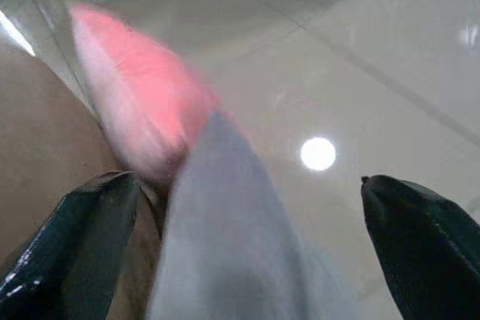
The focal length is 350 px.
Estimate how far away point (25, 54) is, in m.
0.377
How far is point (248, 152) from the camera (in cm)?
27.5
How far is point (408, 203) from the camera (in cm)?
8.0
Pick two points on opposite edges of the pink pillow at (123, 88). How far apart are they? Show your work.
Physical size ~ 10.9 cm
Edges: (102, 124), (154, 39)
Size in pixels = sqrt((154 - 102)**2 + (124 - 39)**2) = 100 px
